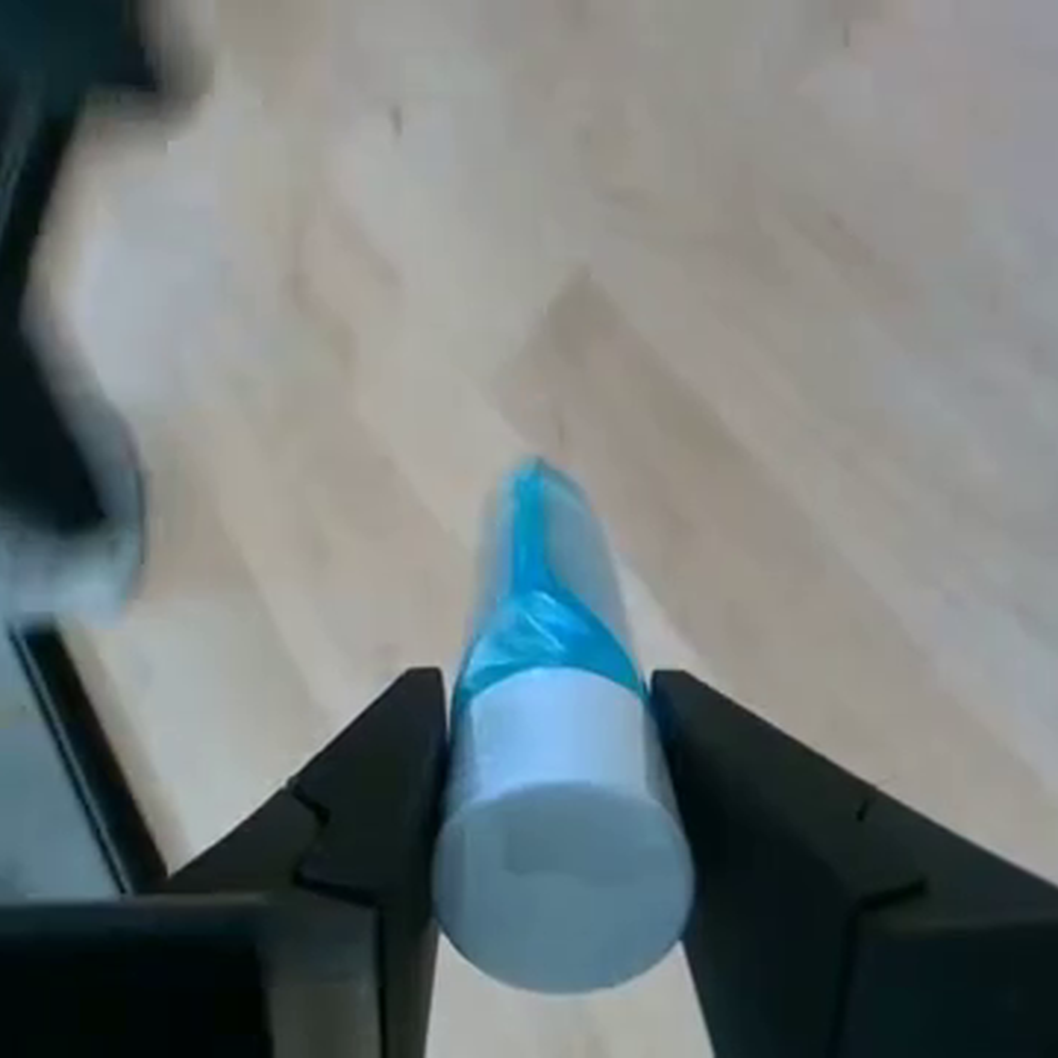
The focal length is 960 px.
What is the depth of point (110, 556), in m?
0.432
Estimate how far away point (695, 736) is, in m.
0.088
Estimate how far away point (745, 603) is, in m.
0.243
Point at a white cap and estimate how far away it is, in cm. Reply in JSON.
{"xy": [562, 853], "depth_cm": 7.5}
